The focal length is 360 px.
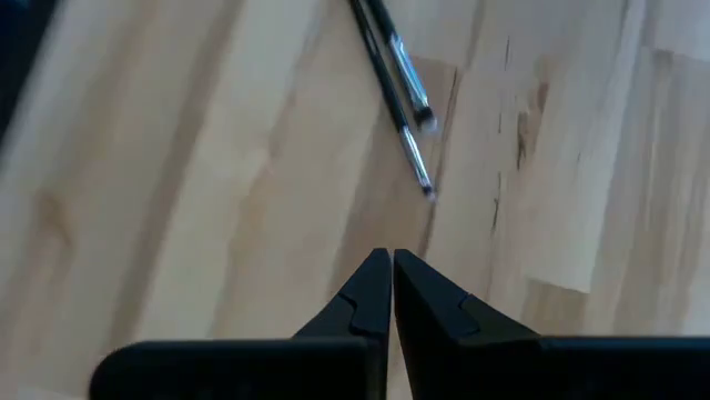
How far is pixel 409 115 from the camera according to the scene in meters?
0.196

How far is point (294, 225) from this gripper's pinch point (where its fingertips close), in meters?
0.091

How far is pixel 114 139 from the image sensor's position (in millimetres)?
191

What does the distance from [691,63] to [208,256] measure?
288mm

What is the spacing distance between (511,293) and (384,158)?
9.7 centimetres

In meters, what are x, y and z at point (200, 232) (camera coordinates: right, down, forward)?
(-0.084, 0.017, 0.187)

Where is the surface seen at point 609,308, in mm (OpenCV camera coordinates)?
(130, 57, 186)

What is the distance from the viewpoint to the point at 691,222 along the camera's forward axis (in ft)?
0.631

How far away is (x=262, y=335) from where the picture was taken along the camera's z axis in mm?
181

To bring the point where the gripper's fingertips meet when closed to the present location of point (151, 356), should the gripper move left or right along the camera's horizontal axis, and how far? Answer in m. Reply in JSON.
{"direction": "left", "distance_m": 0.031}

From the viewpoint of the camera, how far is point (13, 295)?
0.181 metres

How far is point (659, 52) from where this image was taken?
0.667ft

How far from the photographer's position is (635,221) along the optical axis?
0.629 ft

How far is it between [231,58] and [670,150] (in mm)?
248

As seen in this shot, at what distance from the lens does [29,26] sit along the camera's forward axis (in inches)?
7.76

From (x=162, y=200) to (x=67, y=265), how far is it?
58mm

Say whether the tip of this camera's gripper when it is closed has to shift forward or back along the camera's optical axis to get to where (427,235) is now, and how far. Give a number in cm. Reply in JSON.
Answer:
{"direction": "forward", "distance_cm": 8.0}

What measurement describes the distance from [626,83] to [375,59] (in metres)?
0.142

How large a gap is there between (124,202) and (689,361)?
0.219 m

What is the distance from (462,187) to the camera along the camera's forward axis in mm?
192

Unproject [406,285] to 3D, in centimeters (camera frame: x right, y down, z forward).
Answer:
(1.1, 2.0, 8.5)

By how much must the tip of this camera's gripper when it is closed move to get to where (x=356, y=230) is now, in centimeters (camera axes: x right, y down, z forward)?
(-1.3, -0.2, 7.9)
